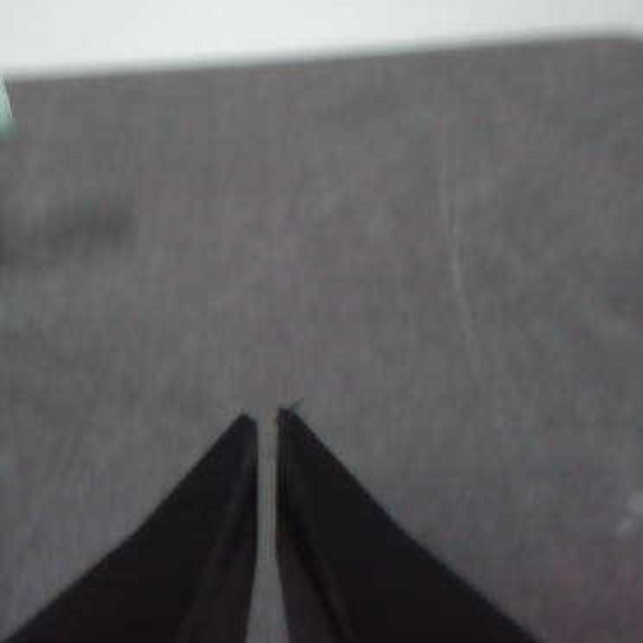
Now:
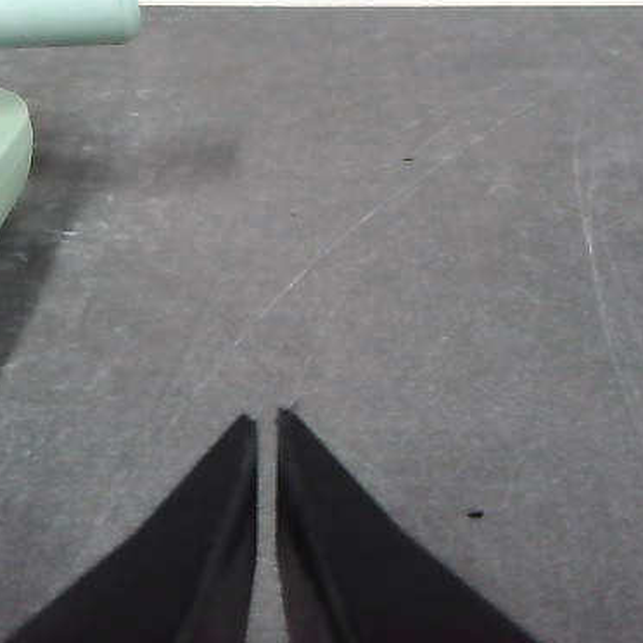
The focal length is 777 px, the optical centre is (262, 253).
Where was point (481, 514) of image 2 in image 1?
hidden
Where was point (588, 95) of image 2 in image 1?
[451, 134]
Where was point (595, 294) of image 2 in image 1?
[463, 325]
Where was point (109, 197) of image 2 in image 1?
[4, 278]
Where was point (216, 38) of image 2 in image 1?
[103, 105]
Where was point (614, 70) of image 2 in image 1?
[473, 107]
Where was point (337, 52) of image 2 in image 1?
[221, 110]
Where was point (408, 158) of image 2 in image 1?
[291, 210]
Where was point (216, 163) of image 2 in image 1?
[109, 232]
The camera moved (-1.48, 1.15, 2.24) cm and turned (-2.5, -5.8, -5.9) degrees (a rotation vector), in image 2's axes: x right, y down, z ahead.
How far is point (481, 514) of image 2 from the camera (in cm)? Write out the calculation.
In image 1: hidden, so can't triangulate
Estimated depth ≈ 24.7 cm
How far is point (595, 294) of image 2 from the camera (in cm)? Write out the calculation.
In image 1: (463, 325)
Lens distortion: small
Corrected for the turn = (463, 325) rotated by (2.5, 5.8, 5.9) degrees = (541, 318)
Parallax in x = 541 - 595 = -54 px
Pixels from centre = 541 - 262 = 279 px
Depth = (focal length × move right - pixels from centre × move ahead) / parallax = (777 × (-1.48) - 279 × 2.24) / (-54) = (-1149.96 - 624.96) / (-54) = -1774.92 / (-54) = 32.9 cm
